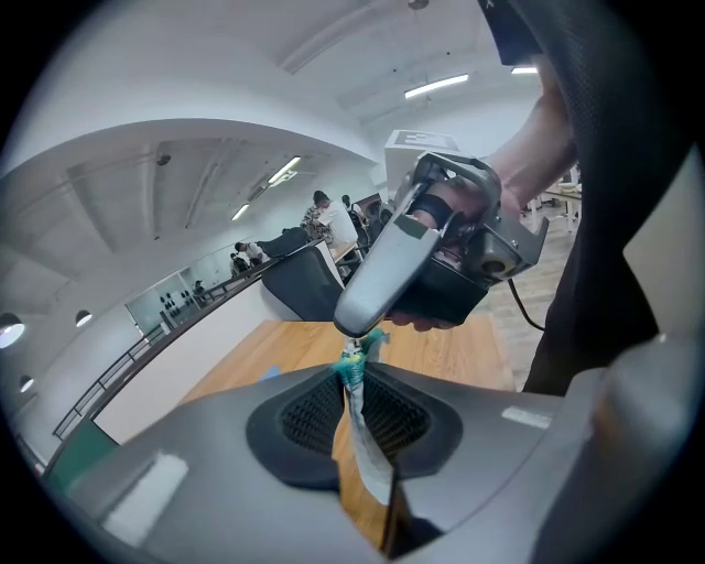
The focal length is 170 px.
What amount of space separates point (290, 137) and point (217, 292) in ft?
12.840

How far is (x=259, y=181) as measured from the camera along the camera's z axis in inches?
156.73

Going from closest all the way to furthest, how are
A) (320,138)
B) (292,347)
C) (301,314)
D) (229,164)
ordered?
(292,347) → (301,314) → (320,138) → (229,164)

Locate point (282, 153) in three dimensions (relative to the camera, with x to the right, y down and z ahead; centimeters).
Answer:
(-168.3, -308.2, 325.4)

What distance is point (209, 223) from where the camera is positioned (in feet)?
13.825

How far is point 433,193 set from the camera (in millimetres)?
114

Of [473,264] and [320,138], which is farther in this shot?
[320,138]

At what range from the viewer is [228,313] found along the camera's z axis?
2.238 ft

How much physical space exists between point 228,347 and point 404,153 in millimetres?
929

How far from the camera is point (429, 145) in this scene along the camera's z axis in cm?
11.3

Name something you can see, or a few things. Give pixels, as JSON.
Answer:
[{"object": "pouch", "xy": [366, 446]}]

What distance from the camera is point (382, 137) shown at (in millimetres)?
3291

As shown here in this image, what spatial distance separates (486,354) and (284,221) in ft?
18.006

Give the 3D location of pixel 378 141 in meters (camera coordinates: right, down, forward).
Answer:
(0.646, -3.472, 3.383)

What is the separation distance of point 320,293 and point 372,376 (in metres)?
1.023

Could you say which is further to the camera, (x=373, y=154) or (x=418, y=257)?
(x=373, y=154)

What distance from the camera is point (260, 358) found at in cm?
53.8

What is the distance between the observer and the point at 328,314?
1.061m
